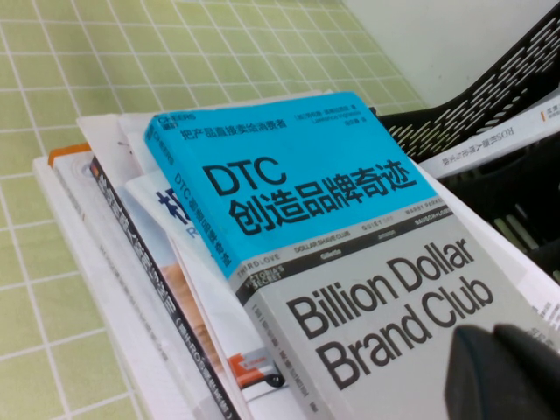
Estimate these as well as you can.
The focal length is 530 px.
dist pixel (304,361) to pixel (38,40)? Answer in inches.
They're about 15.9 in apart.
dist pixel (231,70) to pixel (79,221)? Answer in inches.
They're about 12.6 in apart.
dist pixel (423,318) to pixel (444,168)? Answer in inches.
They're about 6.4 in apart.
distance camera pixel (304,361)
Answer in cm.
Depth: 24.9 cm.
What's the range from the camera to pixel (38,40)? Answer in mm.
Its depth is about 488 mm.
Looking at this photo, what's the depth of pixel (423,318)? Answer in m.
It's 0.289 m away.
